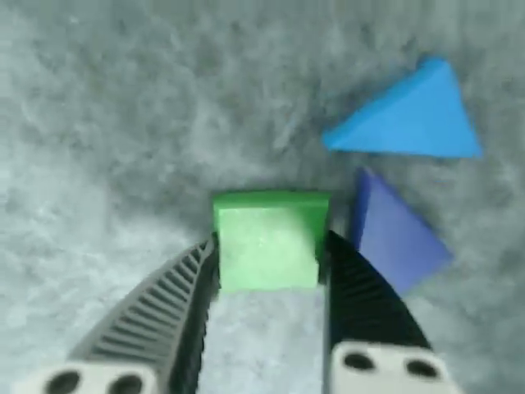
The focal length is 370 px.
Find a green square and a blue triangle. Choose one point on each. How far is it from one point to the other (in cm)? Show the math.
Green square: at (271, 231), depth ≈ 11.4 cm
Blue triangle: at (394, 240), depth ≈ 12.1 cm
Offset across the image ≈ 4.1 cm
Depth offset = 12.1 - 11.4 = 0.7 cm
Total distance = √(offset across the image² + depth offset²) = √(4.1² + 0.7²) = 4.2 cm
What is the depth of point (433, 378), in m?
0.072
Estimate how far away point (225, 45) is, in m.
0.090
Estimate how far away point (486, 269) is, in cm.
14.1
